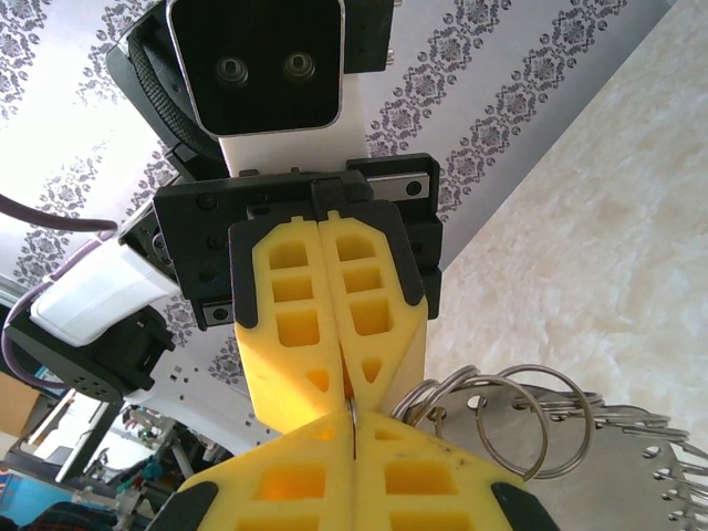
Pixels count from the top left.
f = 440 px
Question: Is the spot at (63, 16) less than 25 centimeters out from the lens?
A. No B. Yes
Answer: A.

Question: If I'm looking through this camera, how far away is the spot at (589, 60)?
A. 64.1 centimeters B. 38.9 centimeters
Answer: A.

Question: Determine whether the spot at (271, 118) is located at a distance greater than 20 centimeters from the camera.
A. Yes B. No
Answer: B.

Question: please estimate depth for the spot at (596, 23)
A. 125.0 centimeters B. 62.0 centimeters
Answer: B.

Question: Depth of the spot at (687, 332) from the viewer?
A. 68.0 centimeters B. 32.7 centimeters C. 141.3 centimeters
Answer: B.

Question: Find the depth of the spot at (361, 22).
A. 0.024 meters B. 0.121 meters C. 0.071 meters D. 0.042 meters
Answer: B.

